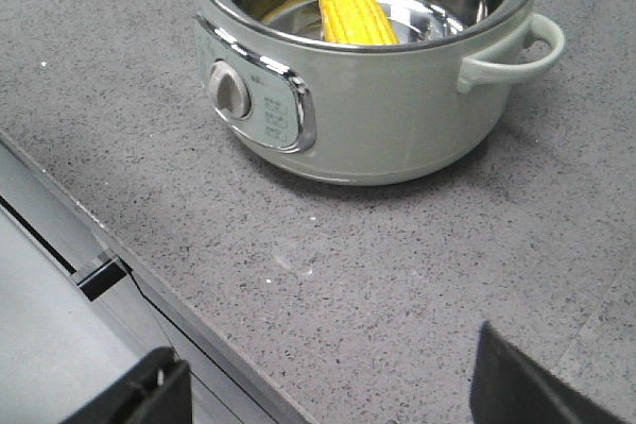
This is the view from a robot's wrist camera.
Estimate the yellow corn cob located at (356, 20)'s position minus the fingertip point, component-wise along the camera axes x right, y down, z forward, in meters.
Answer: (0.024, -0.189, 0.264)
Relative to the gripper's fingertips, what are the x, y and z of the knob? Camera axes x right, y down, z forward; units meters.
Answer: (-0.063, -0.128, 0.233)
